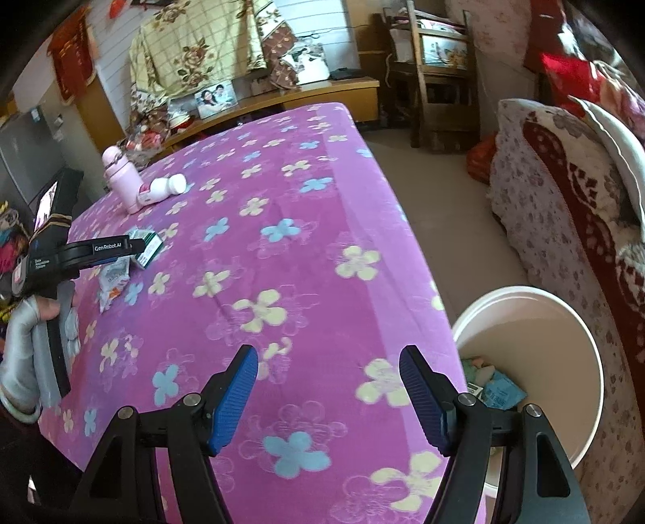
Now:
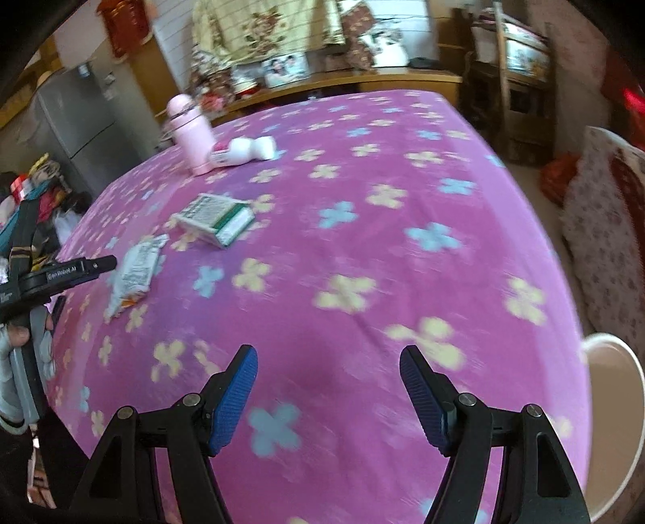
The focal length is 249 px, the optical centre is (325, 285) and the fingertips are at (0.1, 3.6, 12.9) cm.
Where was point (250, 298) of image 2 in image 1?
[157, 299]
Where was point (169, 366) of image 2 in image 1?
[110, 358]
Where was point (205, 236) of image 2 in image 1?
[132, 262]
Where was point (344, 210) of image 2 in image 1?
[222, 224]
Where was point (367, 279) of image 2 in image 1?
[226, 271]
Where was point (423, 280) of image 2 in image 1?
[265, 263]
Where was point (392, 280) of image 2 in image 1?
[243, 268]
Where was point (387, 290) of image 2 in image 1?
[238, 276]
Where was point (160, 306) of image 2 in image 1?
[104, 319]
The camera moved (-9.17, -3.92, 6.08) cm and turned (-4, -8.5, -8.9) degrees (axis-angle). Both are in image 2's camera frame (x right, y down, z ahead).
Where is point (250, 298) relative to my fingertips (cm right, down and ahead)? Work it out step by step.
Same point in image 1: (157, 299)
Lens distortion: too large to triangulate
Depth by eye ≈ 20.5 cm
Right of the camera ≈ -6.4 cm
Down from the camera ≈ 1.0 cm
Offset = (right, down, depth) - fingertips = (-6.4, 1.0, 20.5) - (0.1, 3.6, 12.9) = (-6.5, -2.6, 7.6) cm
Between the fingers? no
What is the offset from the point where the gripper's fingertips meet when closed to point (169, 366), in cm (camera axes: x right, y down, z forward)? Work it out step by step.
Same point in image 1: (110, 358)
Lens distortion: significant, but it mostly cancels in the depth
Without the rotation = (110, 358) rotated by (4, 8.5, 8.9) degrees = (163, 306)
Disparity in y = 306 - 366 = -60 px
Pixels from centre = 306 - 285 = 21 px
Depth = (focal length · move down - pixels from centre · move ahead) / disparity = (249 · (-3.92) - 21 · 6.08) / (-60) = (-976.08 - 127.68) / (-60) = -1103.76 / (-60) = 18.4 cm
Right of the camera ≈ -14.1 cm
Down from the camera ≈ 7.2 cm
Offset = (right, down, depth) - fingertips = (-14.1, 7.2, 18.4) - (0.1, 3.6, 12.9) = (-14.2, 3.6, 5.5) cm
Between the fingers? no
